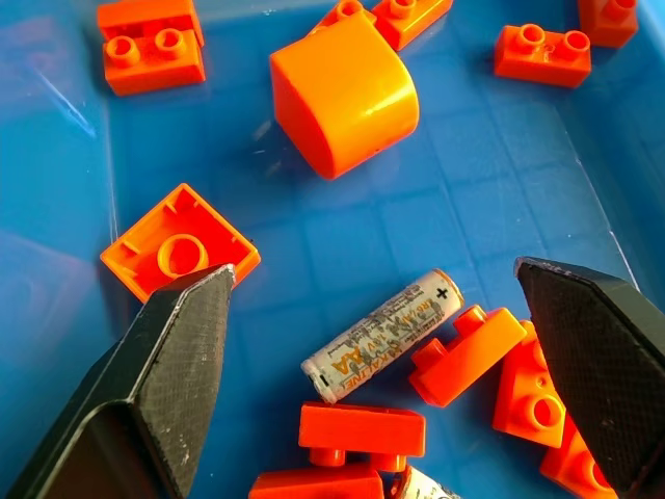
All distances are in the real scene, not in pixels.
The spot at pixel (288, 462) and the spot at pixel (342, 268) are 5.7 centimeters apart.
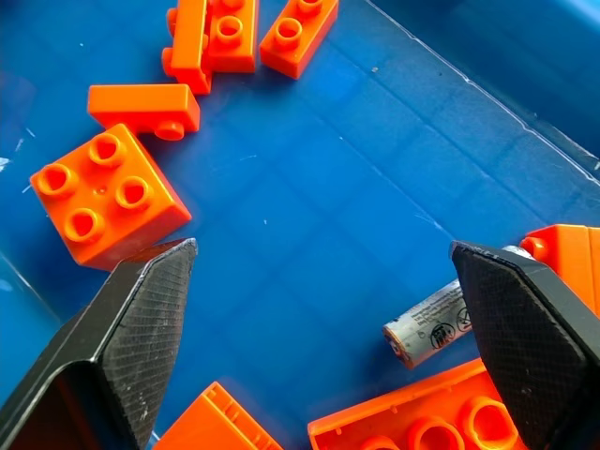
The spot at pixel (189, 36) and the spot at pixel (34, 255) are 8.8 centimeters apart.
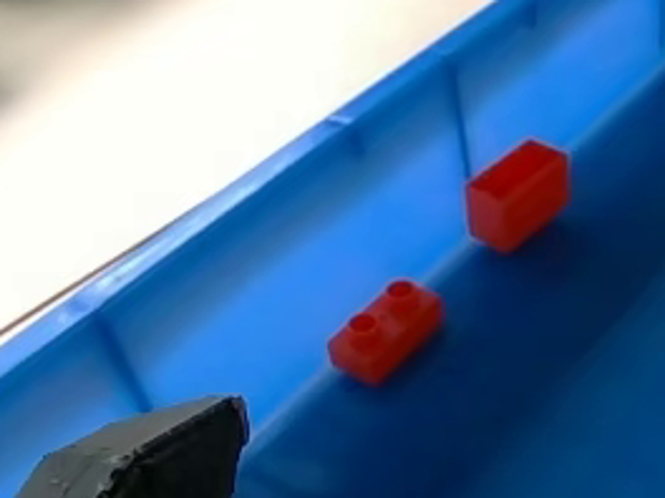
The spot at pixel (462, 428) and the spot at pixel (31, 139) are 21.8 centimeters apart.
